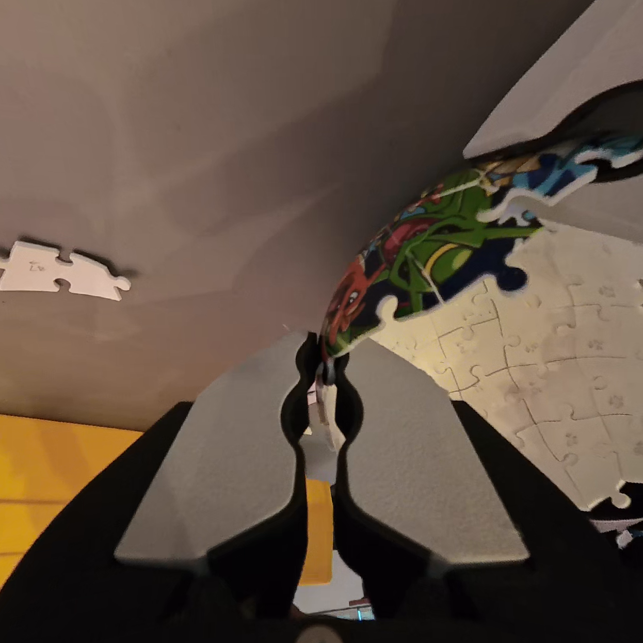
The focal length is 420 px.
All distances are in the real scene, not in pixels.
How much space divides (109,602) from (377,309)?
0.238 feet

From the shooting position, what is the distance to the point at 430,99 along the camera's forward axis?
12.5 centimetres

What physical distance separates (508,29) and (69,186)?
129mm

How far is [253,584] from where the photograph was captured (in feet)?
0.219

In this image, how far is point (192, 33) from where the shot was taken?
0.106m

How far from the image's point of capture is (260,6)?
104 mm

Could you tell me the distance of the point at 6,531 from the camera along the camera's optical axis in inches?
7.77

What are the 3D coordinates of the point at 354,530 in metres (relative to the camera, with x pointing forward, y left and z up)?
(0.066, -0.006, -0.035)

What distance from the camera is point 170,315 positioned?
184 mm

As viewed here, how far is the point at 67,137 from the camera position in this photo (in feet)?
0.398

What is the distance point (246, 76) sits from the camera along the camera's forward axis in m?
0.115

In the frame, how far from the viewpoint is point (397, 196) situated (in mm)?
150

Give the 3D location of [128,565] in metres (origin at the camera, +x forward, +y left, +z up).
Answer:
(0.059, 0.029, -0.037)

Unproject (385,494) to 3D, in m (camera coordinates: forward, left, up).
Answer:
(0.070, -0.011, -0.031)
